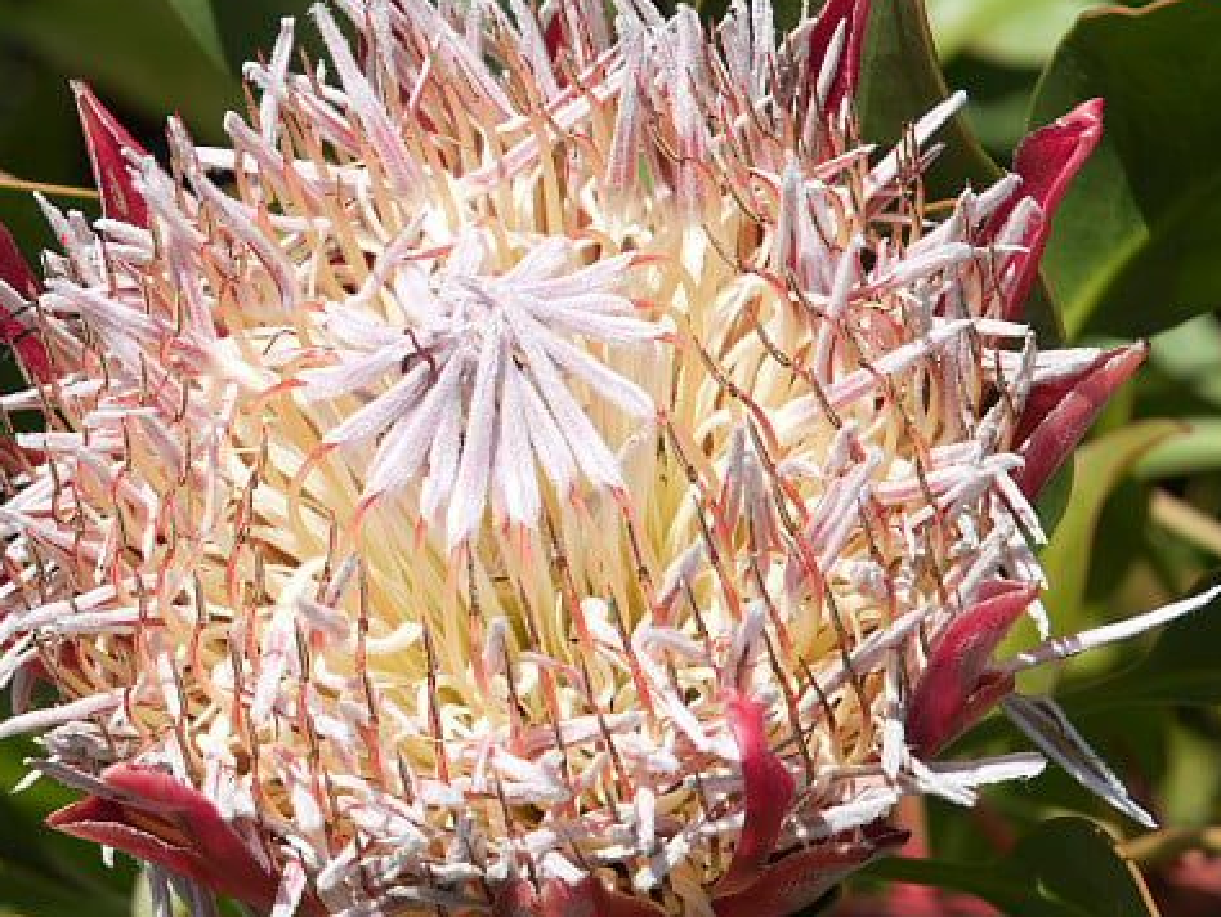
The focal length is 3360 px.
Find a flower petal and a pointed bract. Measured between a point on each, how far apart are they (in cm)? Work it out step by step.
Flower petal: pixel (168, 833), depth ≈ 29.3 cm
Pointed bract: pixel (1047, 189), depth ≈ 30.1 cm
Offset across the image ≈ 9.6 cm
Depth offset = 30.1 − 29.3 = 0.8 cm
Distance = √(offset across the image² + depth offset²) = √(9.6² + 0.8²) = 9.6 cm
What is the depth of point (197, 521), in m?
0.310
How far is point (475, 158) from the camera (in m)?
0.327
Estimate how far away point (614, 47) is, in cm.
32.0
